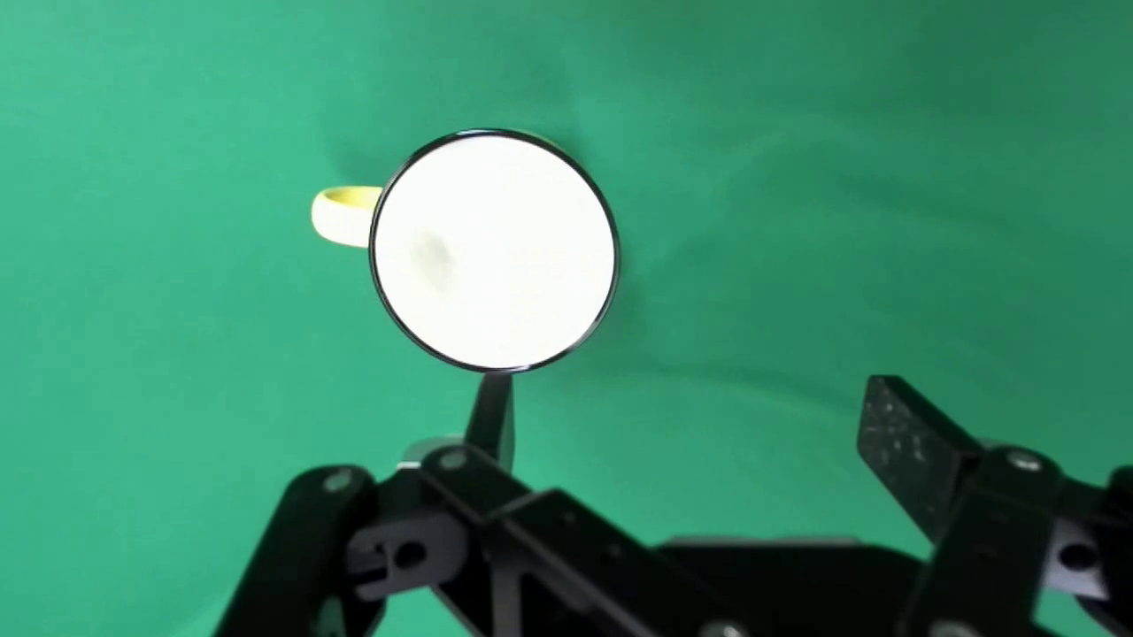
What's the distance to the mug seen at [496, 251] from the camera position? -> 25.5 cm.
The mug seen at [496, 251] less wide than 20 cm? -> Yes.
